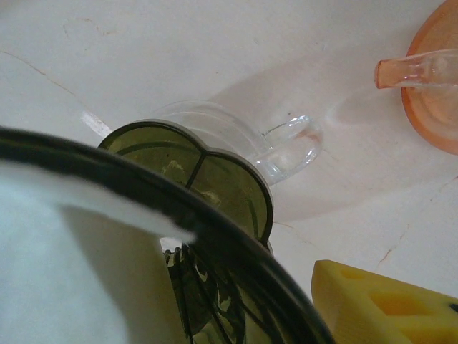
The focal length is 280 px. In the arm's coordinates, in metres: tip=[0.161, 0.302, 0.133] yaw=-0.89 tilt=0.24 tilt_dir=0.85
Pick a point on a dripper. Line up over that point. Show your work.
Dripper: pixel (215, 186)
Where the gripper would land: (237, 180)
Error right in the image: about -0.007 m
Error up in the image: about 0.023 m (as if seen from straight overhead; perspective puts the point's pixel below the landing spot)
Image right, in the arm's axes = (cos(yaw), sin(yaw)) = (cos(-0.89), sin(-0.89)) = (0.629, -0.777)
Image up, in the arm's axes = (-sin(yaw), cos(yaw)) = (0.777, 0.629)
Move = error right * image right + error up * image up = -0.007 * (0.629, -0.777) + 0.023 * (0.777, 0.629) = (0.013, 0.020) m
Target = tip + move = (0.161, 0.302) + (0.013, 0.020) = (0.174, 0.322) m
Distance to move = sqrt(0.013^2 + 0.020^2) = 0.024 m
Lined up before moving (within 0.02 m)? 0.024 >= 0.02, so no
